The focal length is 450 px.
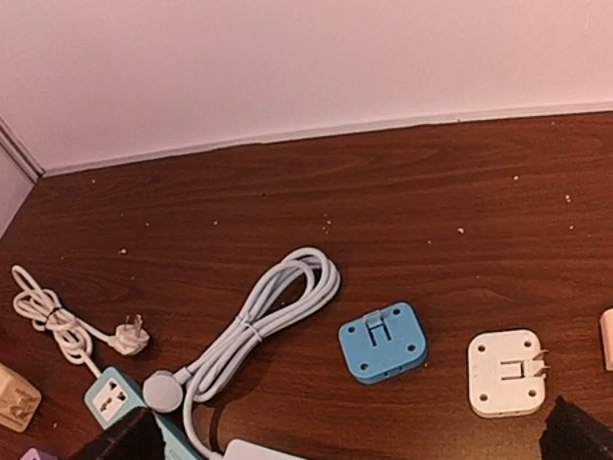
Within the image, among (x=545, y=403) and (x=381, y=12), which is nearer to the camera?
(x=545, y=403)

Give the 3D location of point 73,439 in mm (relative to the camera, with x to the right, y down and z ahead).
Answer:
(-247, 222, 401)

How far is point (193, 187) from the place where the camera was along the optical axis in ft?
1.937

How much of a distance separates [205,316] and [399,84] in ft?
1.125

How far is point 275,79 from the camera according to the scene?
1.797 feet

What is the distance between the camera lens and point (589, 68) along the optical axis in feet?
1.403

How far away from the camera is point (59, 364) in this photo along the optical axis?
1.550 ft

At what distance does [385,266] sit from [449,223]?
0.075 meters

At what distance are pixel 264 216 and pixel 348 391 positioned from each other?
9.06 inches

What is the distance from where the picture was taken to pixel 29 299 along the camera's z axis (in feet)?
1.755

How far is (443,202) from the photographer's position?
439mm

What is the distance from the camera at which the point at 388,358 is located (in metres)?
0.341

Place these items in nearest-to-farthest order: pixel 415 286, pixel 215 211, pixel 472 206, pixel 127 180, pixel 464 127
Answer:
pixel 415 286
pixel 472 206
pixel 464 127
pixel 215 211
pixel 127 180

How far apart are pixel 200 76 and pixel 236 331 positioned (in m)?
0.347

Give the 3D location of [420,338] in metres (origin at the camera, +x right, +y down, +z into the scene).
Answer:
(0.088, 0.086, 0.342)

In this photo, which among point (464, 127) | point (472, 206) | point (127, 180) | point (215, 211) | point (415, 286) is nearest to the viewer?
point (415, 286)

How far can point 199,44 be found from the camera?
1.734 feet

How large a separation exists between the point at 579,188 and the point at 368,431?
30.2 cm

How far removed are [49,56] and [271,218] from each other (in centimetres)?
45.0

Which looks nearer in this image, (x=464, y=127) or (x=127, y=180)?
(x=464, y=127)

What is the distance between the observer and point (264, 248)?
1.576 ft

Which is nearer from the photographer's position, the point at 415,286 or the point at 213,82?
the point at 415,286

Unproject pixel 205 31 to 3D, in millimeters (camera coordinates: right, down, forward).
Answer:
(-128, -242, 513)
